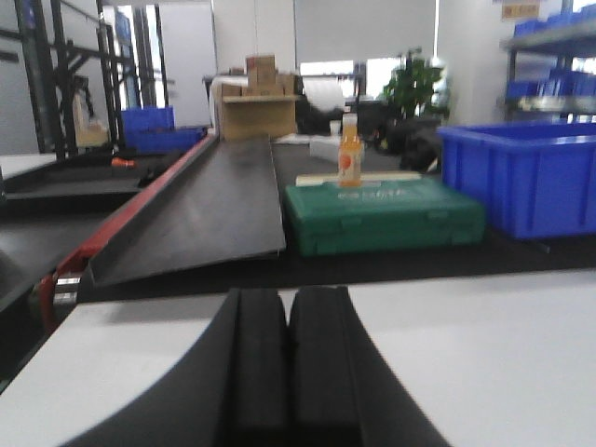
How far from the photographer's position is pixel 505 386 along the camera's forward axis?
0.504 meters

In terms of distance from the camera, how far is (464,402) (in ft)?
1.585

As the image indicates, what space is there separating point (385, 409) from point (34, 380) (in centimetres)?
60.1

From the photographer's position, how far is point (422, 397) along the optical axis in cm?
49.6

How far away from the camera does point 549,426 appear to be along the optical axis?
44.4 cm

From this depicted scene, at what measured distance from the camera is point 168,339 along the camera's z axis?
0.634 m

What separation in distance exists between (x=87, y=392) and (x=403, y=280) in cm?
50.6

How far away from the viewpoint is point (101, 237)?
96.5 centimetres

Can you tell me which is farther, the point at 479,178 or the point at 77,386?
the point at 479,178

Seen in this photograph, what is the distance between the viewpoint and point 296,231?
2.645ft

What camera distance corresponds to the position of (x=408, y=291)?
2.450 ft

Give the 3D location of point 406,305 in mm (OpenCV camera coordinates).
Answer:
(178, 155, 699)

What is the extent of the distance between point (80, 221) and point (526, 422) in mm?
1402

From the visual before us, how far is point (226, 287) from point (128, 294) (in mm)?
162

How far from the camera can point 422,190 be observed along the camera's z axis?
922mm

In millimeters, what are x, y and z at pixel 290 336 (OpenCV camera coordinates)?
(0, 28, 97)

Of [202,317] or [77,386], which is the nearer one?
[77,386]

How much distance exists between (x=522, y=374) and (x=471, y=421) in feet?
0.360

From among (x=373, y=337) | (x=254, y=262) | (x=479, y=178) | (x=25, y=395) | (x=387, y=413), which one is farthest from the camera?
(x=479, y=178)

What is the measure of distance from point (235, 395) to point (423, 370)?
0.516m

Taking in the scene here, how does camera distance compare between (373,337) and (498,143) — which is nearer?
(373,337)

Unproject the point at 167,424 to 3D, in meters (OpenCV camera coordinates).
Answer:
(-0.018, 0.032, 0.068)

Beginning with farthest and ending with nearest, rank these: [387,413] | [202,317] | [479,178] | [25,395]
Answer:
[479,178] > [202,317] > [25,395] > [387,413]
